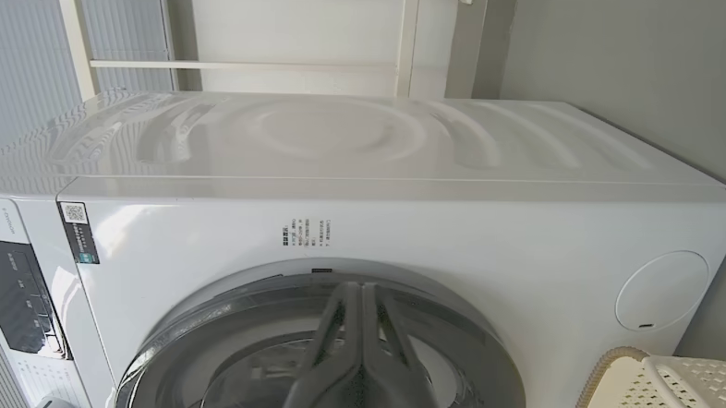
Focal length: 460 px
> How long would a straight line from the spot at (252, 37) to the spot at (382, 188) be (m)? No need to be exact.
0.77
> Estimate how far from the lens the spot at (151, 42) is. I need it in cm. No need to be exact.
105
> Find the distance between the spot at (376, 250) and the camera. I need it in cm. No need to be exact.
43
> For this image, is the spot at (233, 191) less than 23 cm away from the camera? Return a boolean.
false
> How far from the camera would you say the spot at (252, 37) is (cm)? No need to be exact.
104
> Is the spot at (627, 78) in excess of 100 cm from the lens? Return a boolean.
false
